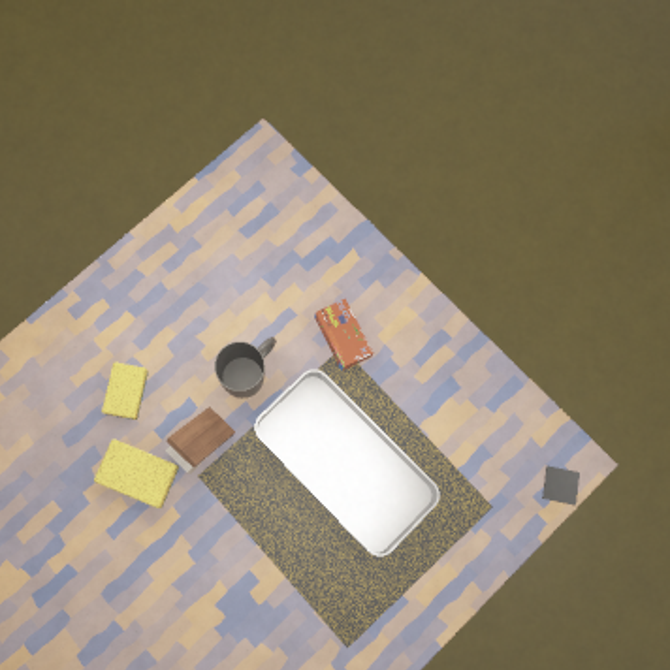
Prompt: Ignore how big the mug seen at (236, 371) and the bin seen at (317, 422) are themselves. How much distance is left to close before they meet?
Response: 3.4 centimeters

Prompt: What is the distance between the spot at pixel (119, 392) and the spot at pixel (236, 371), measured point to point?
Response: 19.6 centimeters

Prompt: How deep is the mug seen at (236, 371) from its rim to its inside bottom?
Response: 9.8 centimeters

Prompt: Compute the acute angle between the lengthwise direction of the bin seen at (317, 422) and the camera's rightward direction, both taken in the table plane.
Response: 45°

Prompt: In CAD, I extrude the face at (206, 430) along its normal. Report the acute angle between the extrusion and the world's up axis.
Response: 41°

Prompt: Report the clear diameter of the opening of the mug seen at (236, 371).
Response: 7.6 centimeters

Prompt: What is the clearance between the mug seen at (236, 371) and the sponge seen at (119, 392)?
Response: 12.4 centimeters

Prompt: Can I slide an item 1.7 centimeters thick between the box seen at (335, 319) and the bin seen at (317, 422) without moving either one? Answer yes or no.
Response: yes

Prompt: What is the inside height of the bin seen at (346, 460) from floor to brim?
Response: 4.5 centimeters

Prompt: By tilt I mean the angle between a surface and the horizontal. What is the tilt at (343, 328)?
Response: 0°

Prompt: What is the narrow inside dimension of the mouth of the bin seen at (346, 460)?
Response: 14.3 centimeters

